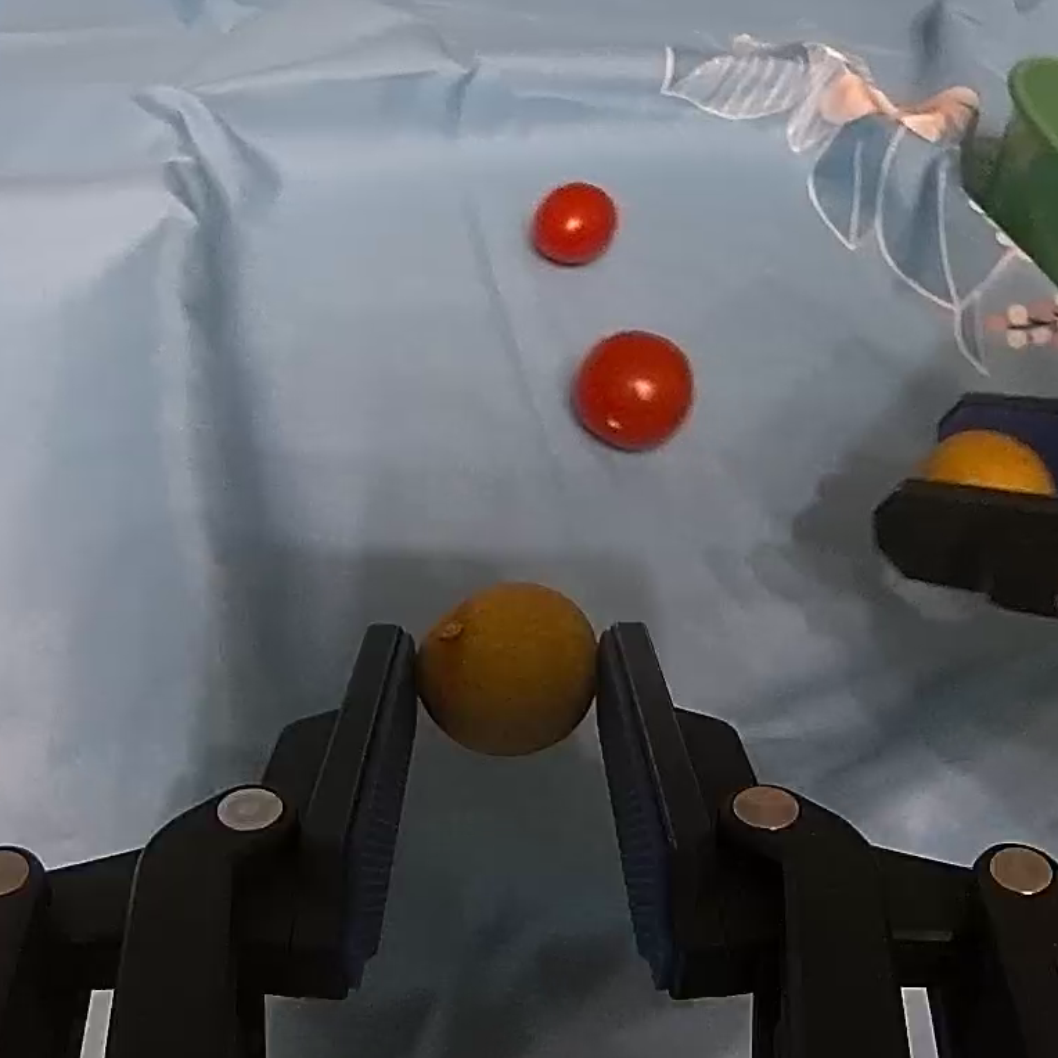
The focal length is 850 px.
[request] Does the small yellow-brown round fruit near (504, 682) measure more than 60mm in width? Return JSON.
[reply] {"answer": false}
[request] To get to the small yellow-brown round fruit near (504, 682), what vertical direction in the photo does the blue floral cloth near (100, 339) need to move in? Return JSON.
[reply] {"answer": "down"}
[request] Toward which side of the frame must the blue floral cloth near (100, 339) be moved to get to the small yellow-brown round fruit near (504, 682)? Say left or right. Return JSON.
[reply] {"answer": "right"}
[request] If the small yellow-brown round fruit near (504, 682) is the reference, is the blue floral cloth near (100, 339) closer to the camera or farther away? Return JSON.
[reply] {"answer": "farther"}
